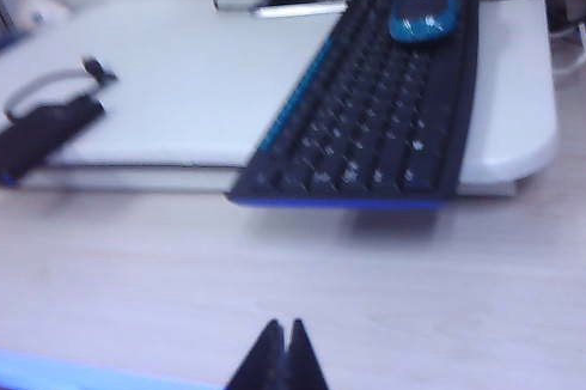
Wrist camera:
- the blue mouse lateral offset from jaws: 2.7 in right.
- forward reach from fingertips to the blue mouse: 13.8 in.
